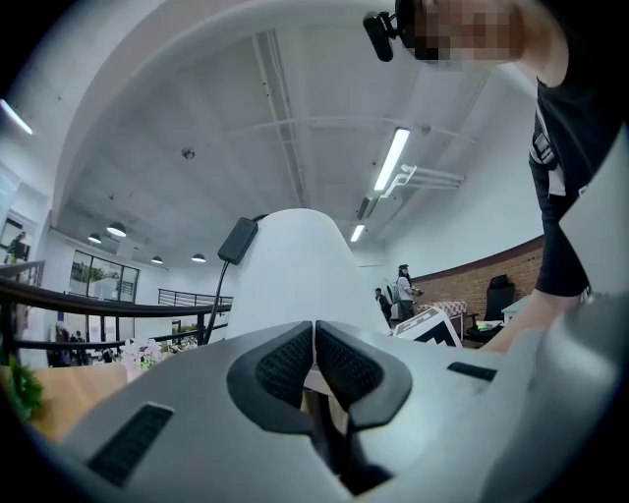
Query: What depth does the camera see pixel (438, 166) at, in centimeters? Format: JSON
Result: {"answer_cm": 225.4}
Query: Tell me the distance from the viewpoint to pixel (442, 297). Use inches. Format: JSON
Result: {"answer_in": 115.3}
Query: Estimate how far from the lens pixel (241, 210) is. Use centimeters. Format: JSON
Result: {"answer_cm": 450.8}
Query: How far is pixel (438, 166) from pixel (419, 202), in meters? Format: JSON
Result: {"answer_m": 1.302}
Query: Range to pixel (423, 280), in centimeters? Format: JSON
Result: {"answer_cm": 370.2}
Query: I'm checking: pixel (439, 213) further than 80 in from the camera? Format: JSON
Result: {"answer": true}
